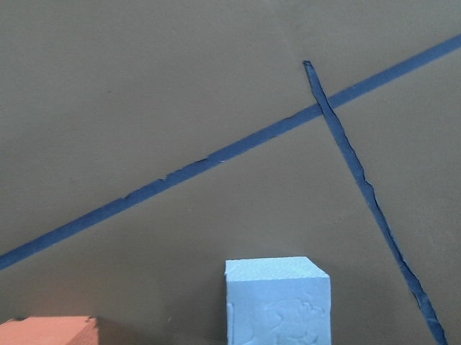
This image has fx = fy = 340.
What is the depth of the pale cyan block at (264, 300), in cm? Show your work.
Real size ≈ 5.8 cm
Edges: (227, 301), (330, 300)
Apparent size = √((330 - 227)² + (301 - 300)²) = 103 px
Distance = focal length · real size / apparent size = 340 · 5.8 / 103 = 19.1 cm
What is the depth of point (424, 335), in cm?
24.7
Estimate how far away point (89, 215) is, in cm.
24.7
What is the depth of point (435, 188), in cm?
25.3
